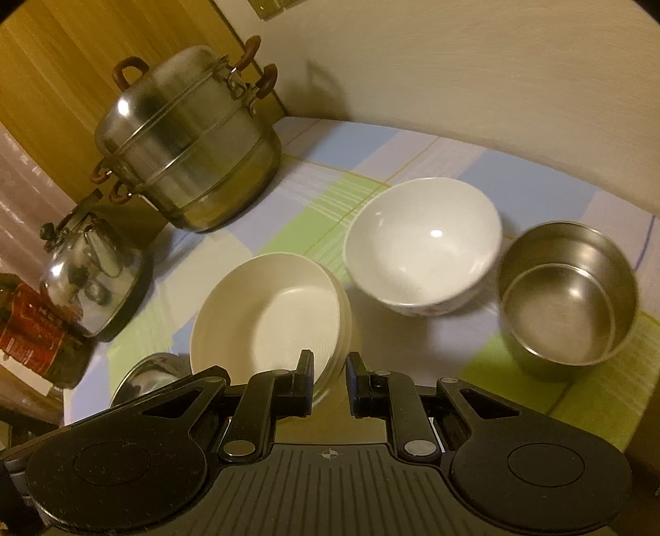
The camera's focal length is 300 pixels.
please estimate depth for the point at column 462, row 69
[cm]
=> 26.6
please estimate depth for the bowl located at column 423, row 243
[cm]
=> 26.0
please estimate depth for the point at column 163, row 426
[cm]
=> 5.9
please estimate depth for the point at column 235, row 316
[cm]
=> 20.9
